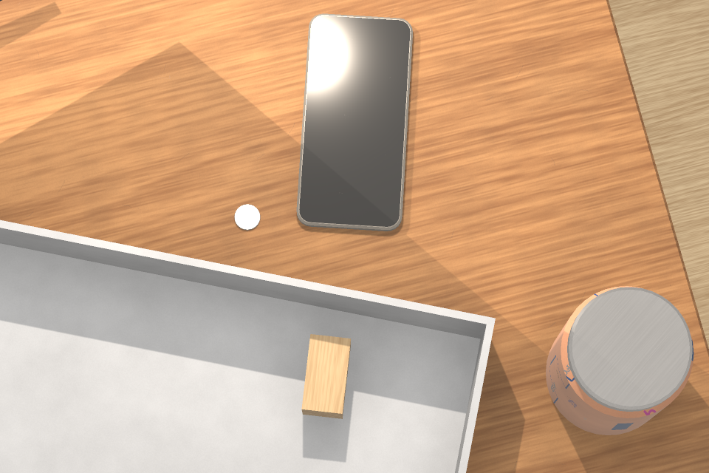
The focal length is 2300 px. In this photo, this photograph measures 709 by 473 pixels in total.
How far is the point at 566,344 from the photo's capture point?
58.48 inches

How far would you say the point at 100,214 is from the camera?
1.628 metres

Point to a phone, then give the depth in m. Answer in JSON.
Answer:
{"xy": [354, 123], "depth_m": 1.632}

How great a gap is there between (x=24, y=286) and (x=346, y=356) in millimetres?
235

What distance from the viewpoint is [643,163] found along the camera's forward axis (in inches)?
64.38

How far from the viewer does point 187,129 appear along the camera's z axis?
1639mm

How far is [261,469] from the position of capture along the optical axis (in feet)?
5.226

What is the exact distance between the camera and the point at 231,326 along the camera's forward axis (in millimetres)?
1611

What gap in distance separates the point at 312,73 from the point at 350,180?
8.2 cm

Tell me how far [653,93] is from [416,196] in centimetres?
88.7

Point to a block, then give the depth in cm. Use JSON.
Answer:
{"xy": [326, 376], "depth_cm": 157.0}

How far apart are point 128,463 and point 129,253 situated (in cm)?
15.2

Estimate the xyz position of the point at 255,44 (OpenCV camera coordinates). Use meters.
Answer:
(-0.071, -0.137, 1.650)

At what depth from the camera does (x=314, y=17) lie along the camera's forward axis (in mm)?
1647

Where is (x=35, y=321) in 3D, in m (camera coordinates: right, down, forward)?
(-0.223, 0.060, 1.611)

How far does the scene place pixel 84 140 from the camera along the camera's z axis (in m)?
1.638
